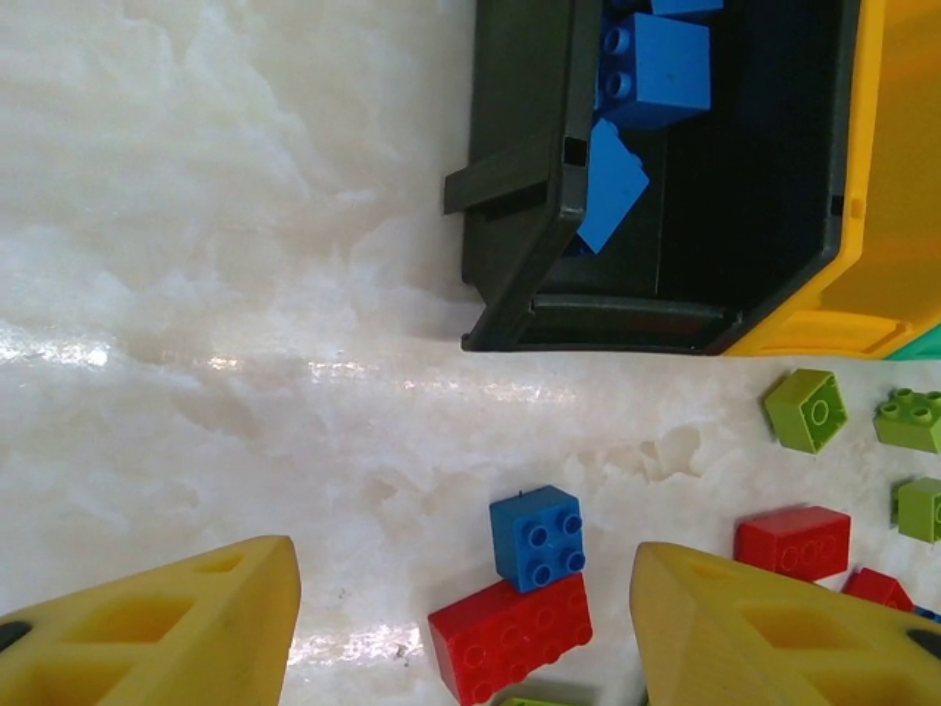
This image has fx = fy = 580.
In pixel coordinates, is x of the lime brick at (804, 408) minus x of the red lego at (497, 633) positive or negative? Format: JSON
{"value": "positive"}
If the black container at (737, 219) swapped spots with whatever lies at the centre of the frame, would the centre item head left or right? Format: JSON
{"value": "right"}
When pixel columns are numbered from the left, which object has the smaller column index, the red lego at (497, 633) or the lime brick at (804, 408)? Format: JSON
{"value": "the red lego"}
